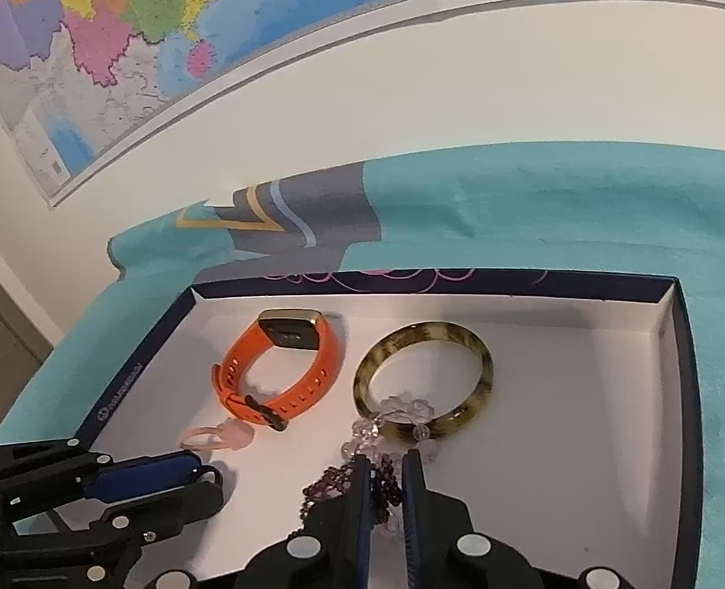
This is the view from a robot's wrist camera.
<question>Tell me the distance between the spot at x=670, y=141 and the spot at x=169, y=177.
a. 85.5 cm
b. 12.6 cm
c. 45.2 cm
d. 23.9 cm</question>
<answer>c</answer>
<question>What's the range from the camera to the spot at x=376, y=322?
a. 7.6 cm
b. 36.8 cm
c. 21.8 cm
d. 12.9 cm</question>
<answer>c</answer>
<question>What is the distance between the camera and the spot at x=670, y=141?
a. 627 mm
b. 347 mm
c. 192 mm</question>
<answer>c</answer>
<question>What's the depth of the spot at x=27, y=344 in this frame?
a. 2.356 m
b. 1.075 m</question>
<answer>b</answer>
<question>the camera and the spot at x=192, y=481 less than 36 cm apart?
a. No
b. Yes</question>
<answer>b</answer>
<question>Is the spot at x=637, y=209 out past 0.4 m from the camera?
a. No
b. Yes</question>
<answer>a</answer>
